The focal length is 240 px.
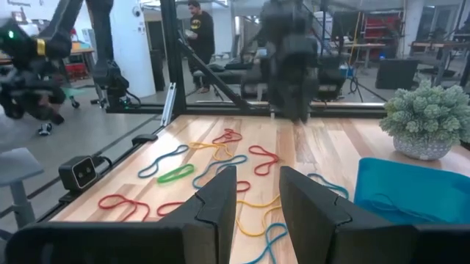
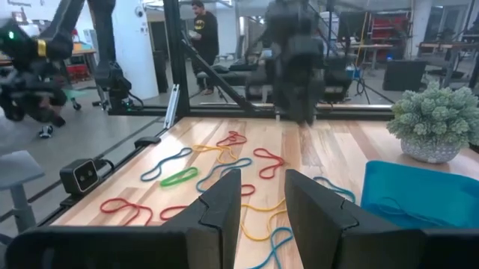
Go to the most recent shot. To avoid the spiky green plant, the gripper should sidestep left.
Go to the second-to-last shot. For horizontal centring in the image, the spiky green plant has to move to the left.
